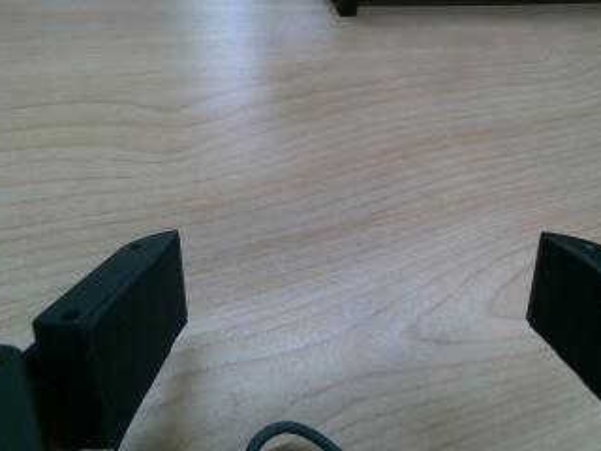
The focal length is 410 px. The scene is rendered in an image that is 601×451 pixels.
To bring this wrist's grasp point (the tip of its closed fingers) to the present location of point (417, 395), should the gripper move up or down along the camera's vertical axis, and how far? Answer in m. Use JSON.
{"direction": "down", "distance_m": 0.039}

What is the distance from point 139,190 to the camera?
0.143m

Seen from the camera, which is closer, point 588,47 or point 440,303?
point 440,303

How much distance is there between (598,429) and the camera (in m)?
0.109

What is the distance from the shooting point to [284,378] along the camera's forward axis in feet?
0.360

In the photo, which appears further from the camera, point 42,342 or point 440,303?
point 440,303

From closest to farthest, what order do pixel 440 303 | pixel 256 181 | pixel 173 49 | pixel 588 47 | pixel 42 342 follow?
pixel 42 342 < pixel 440 303 < pixel 256 181 < pixel 173 49 < pixel 588 47

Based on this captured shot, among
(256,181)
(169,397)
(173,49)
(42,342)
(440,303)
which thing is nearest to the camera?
(42,342)

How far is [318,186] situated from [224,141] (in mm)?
42

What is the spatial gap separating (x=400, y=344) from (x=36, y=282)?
0.107 meters

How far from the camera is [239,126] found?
0.169m

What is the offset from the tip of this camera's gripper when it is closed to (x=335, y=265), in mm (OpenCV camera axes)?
(-3, 6, 20)

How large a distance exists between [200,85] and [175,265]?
0.116m

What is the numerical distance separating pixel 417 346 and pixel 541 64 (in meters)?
0.199

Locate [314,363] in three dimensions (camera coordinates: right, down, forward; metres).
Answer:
(0.004, 0.038, 0.113)

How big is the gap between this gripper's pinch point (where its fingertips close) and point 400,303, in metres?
0.027

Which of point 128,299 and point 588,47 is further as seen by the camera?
point 588,47

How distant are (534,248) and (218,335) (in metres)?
0.115

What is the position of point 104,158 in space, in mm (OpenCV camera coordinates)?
(-71, -24, 151)

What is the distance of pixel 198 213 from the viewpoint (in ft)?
0.459

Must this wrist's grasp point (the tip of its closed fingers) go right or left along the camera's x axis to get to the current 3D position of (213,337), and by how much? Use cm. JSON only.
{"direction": "left", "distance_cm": 3.9}

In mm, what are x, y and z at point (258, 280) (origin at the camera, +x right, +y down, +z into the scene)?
(-13, 17, 127)

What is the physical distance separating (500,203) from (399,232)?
1.86 inches

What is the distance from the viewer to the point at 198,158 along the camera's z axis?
0.509ft

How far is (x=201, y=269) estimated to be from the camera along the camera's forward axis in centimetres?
12.7

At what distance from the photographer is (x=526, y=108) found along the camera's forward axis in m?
0.199

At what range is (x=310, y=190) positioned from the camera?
151mm
